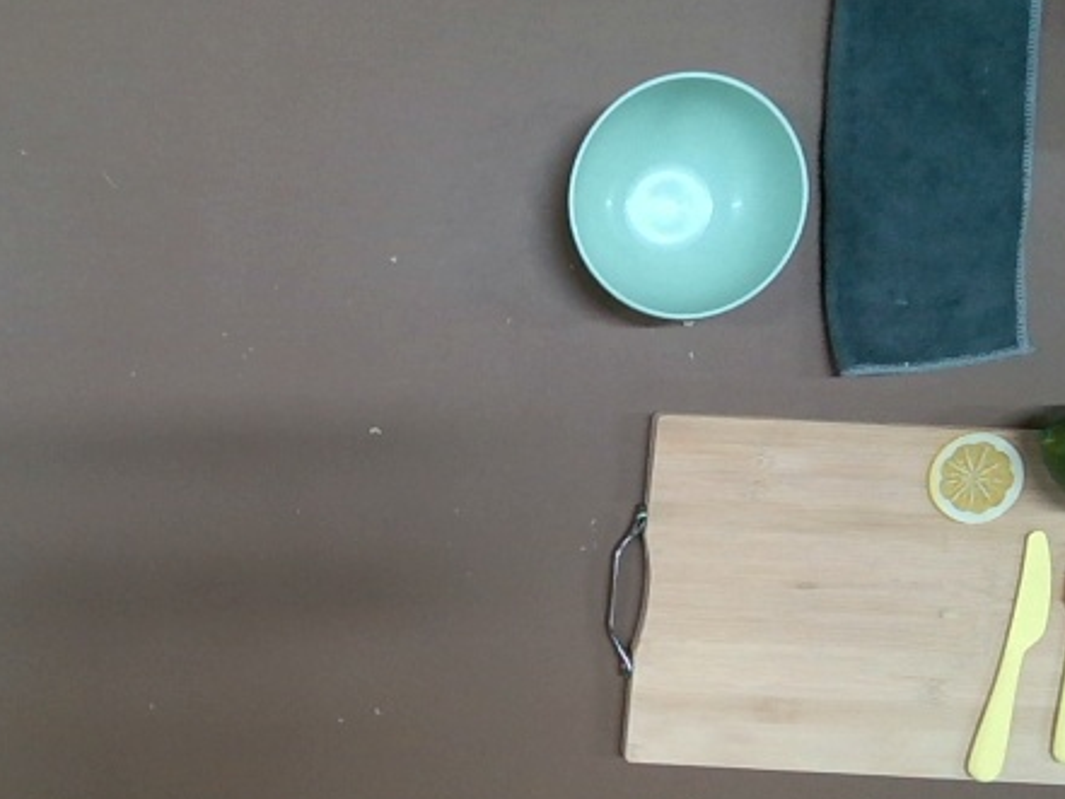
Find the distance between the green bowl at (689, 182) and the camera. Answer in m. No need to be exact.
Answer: ~0.56 meters
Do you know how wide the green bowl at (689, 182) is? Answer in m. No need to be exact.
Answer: ~0.13 meters
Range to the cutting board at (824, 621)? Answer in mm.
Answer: ~610 millimeters
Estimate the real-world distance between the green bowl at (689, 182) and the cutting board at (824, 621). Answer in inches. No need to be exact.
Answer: ~12 inches
